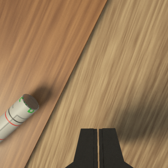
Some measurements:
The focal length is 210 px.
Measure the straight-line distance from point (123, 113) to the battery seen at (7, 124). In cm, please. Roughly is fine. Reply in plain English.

Around 6 cm.

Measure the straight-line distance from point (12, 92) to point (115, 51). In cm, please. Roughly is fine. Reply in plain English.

Around 6 cm.

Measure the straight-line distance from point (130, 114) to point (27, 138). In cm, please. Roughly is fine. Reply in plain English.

Around 6 cm.

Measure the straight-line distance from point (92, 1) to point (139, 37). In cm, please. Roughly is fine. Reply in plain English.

Around 3 cm.

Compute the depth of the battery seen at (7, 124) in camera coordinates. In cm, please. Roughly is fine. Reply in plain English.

11 cm or so.

